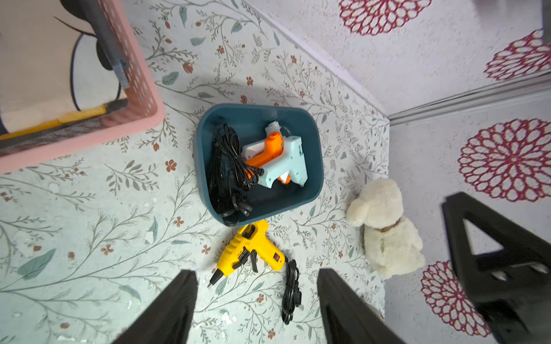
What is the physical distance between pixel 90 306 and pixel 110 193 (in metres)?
0.125

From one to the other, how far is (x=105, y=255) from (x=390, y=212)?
0.552 m

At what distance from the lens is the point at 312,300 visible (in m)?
0.434

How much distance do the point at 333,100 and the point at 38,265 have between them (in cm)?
58.4

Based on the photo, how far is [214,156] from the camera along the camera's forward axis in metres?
0.304

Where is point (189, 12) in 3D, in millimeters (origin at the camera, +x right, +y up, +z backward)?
(-114, 234, -305)

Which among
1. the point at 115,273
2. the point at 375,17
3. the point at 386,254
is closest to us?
the point at 115,273

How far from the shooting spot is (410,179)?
69.6 cm

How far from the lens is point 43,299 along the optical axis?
20.6cm

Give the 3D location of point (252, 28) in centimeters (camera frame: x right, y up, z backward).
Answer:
(-1.9, 25.7, -37.1)

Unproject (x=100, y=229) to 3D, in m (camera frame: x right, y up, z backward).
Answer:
(-0.196, -0.067, -0.235)

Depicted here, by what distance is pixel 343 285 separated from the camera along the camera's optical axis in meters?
0.078

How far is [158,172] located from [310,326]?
17.25 inches

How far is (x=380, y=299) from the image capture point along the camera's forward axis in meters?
0.585

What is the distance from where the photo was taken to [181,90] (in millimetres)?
295

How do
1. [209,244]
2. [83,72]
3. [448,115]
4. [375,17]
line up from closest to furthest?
[83,72], [209,244], [375,17], [448,115]

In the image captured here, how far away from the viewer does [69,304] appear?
21.7cm

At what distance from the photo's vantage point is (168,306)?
0.068m

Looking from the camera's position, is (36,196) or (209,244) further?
(209,244)

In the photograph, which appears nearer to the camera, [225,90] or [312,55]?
[225,90]

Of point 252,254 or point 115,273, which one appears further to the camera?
point 252,254

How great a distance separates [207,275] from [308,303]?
0.832 ft

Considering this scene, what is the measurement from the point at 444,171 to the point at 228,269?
73.6 cm
